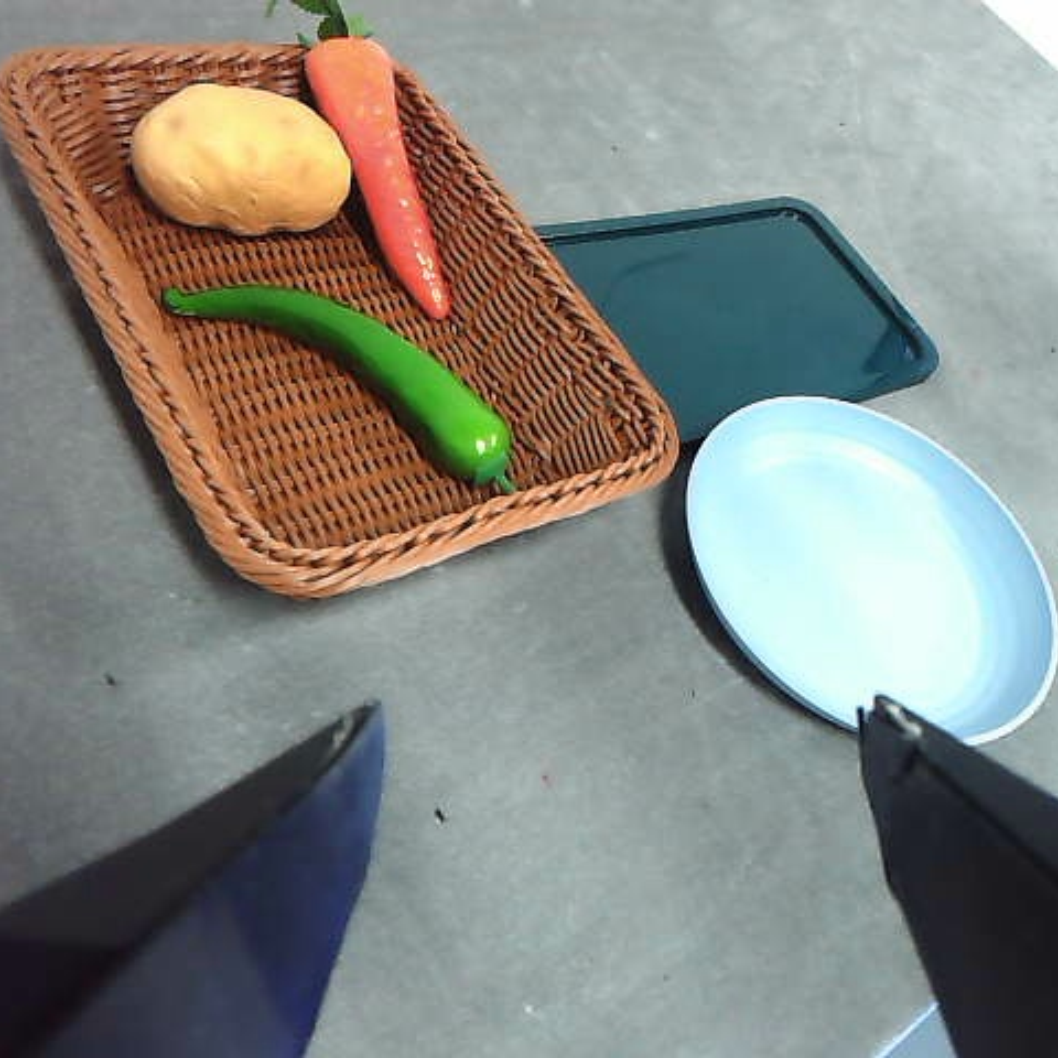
**Question:** relative to the camera, is the brown wicker basket near <298, 474> farther or closer than the dark green tray near <746, 303>?
**Answer:** closer

**Question:** If the robot picked up the brown wicker basket near <298, 474> and carried it over to the dark green tray near <746, 303>, would it move up or down in the image?
**Answer:** up

**Question:** Assuming the brown wicker basket near <298, 474> stays put, should the carrot be carried down or up in the picture to reach it?
**Answer:** down

**Question:** Horizontally, relative to the potato, is the dark green tray near <746, 303> left or right in the picture?
**Answer:** right

**Question:** The dark green tray near <746, 303> stays where it is. Does the brown wicker basket near <298, 474> need to be moved left or right to reach it?
**Answer:** right

**Question:** From the viewpoint of the camera, is the dark green tray near <746, 303> to the right or left of the carrot?
**Answer:** right

**Question:** Does the width of the potato fall short of 1 inch? (yes/no)
**Answer:** no

**Question:** Relative to the photo, should the brown wicker basket near <298, 474> be pushed down or up so it arrives at the potato?
**Answer:** up

